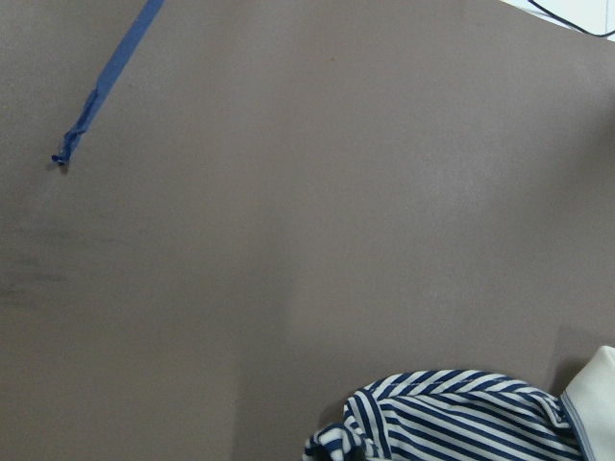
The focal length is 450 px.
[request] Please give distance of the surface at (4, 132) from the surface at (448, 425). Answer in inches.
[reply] My estimate is 11.2in.
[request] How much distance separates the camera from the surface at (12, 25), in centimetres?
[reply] 26.7cm or so.
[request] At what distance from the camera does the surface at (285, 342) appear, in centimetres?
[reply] I'd say 23.3cm.
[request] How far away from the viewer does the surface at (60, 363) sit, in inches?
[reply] 8.3in or so.
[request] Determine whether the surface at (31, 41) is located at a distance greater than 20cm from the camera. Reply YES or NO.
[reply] YES
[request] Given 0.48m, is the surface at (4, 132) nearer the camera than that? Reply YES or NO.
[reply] YES
